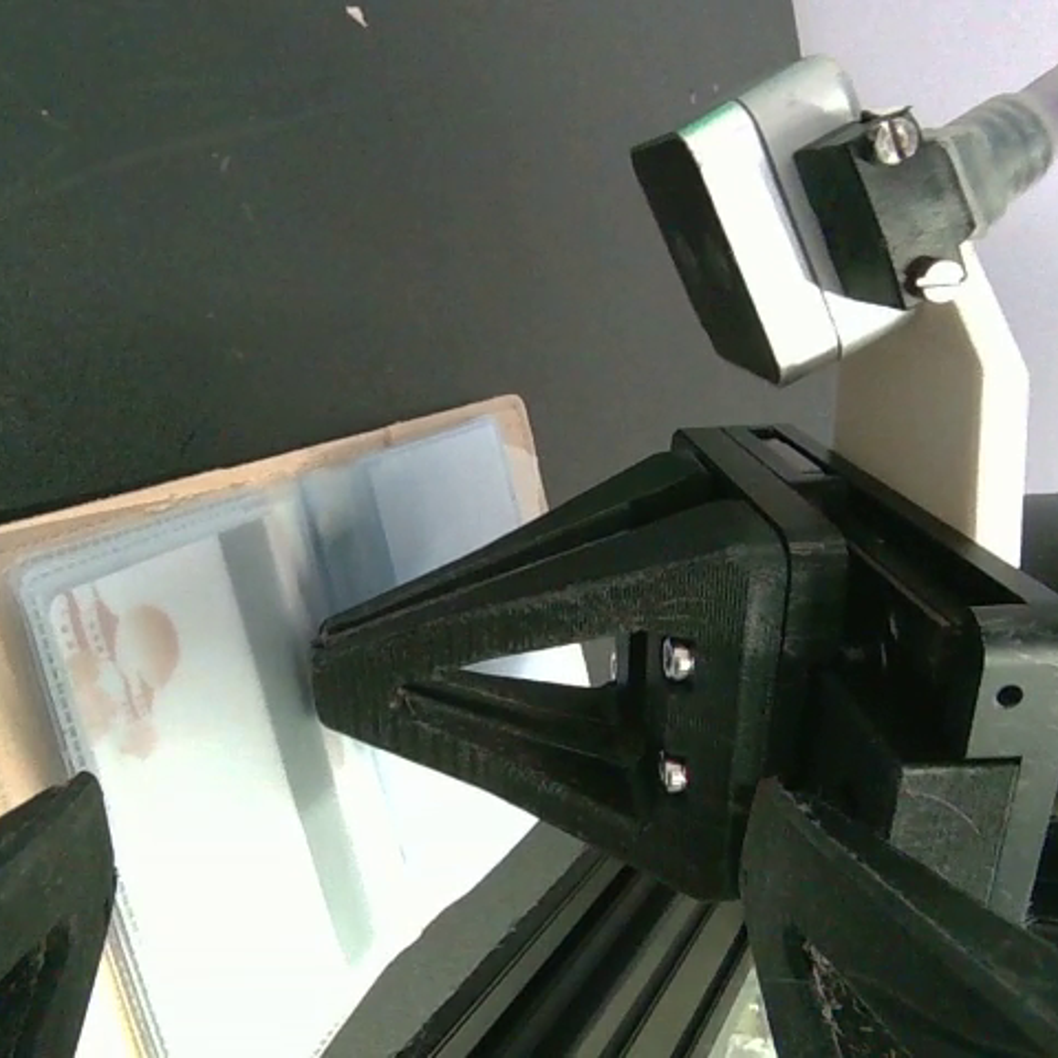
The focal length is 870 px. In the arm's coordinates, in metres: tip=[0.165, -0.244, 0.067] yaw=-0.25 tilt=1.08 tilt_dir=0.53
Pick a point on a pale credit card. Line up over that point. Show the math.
Pale credit card: at (192, 750)
Where the gripper would land: (126, 805)
Error right in the picture ≈ 0.011 m
Error up in the picture ≈ 0.008 m
Picture right, in the arm's axes = (cos(yaw), sin(yaw)) = (cos(-0.25), sin(-0.25)) = (0.969, -0.247)
Picture up, in the arm's axes = (-sin(yaw), cos(yaw)) = (0.247, 0.969)
Move = error right × picture right + error up × picture up = 0.011 × (0.969, -0.247) + 0.008 × (0.247, 0.969) = (0.013, 0.005) m
New position = tip + move = (0.165, -0.244) + (0.013, 0.005) = (0.178, -0.239) m
Length of the move = √(0.013² + 0.005²) = 0.014 m
Lined up before moving (within 0.02 m)? 0.014 < 0.02, so yes
